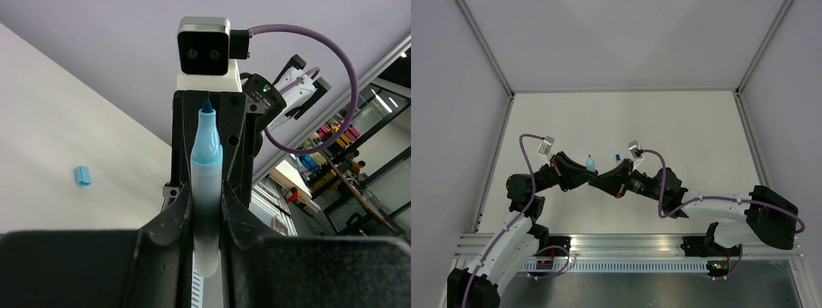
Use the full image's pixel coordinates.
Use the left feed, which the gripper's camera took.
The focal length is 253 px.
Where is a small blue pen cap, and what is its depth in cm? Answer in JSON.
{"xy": [82, 175], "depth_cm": 47.6}
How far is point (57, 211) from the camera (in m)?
0.409
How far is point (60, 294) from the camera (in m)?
0.030
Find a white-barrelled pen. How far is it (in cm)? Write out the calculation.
Position in the image: (207, 192)
Endpoints: (191, 189), (220, 189)
Apparent size = 220 - 191 = 29 px
Physical size ≈ 1.3 cm
Distance from the camera = focal length · physical size / apparent size = 253 · 1.3 / 29 = 11.3 cm
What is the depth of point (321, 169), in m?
4.599
